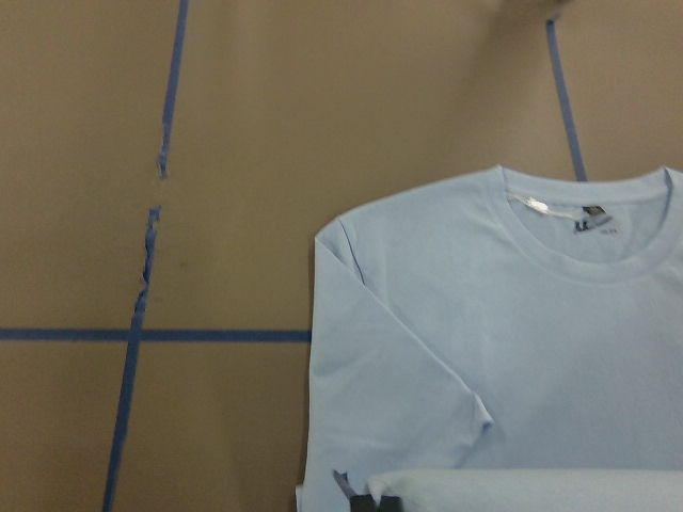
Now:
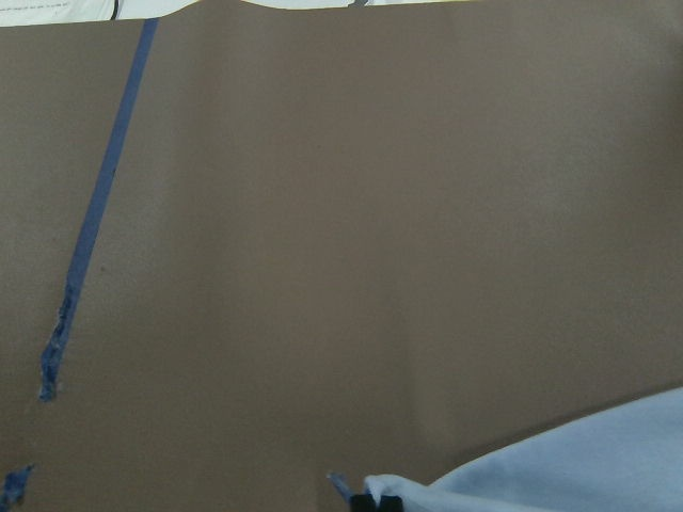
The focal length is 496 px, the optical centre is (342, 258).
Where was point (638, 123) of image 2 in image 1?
[459, 60]
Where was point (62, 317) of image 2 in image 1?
[162, 144]
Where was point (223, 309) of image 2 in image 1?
[248, 142]
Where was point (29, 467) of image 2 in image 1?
[157, 209]
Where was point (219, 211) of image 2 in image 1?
[242, 95]
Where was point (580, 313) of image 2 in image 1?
[420, 145]
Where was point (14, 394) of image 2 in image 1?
[142, 178]
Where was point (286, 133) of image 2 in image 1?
[277, 56]
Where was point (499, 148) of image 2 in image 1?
[390, 69]
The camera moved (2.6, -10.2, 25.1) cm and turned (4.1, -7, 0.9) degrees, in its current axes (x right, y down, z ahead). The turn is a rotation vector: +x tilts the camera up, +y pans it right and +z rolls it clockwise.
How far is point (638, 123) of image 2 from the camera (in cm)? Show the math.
Same point in image 1: (459, 60)
Lens distortion: small
Corrected for the turn = (459, 60) rotated by (-4.1, 7, -0.9) degrees = (518, 91)
Parallax in x = 518 − 638 = -120 px
Pixels from centre = 518 − 342 = 176 px
Depth = (focal length × move right − pixels from centre × move ahead) ÷ parallax = (496 × 2.6 − 176 × 25.1) ÷ (-120) = (1289.6 − 4417.6) ÷ (-120) = -3128 ÷ (-120) = 26.1 cm
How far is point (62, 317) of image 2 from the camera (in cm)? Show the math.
Same point in image 1: (162, 144)
Lens distortion: small
Corrected for the turn = (162, 144) rotated by (-4.1, 7, -0.9) degrees = (228, 186)
Parallax in x = 228 − 62 = 166 px
Pixels from centre = 228 − 342 = -114 px
Depth = (focal length × move right − pixels from centre × move ahead) ÷ parallax = (496 × 2.6 − (-114) × 25.1) ÷ 166 = (1289.6 − (-2861.4)) ÷ 166 = 4151 ÷ 166 = 25.0 cm
